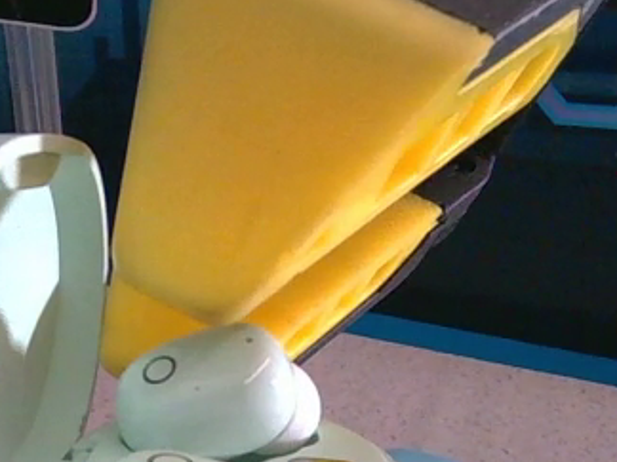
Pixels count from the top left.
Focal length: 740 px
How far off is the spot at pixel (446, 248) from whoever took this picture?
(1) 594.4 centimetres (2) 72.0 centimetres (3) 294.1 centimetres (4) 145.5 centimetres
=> 2
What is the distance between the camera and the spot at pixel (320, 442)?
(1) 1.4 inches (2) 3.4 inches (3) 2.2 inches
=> 2
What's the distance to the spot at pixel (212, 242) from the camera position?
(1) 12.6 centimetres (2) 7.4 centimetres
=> 2
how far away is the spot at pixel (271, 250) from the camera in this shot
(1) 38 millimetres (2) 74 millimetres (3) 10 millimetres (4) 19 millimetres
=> 2
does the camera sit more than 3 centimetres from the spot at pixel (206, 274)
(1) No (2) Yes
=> 2
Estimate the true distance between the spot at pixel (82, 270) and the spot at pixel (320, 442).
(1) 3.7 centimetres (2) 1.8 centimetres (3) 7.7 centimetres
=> 1
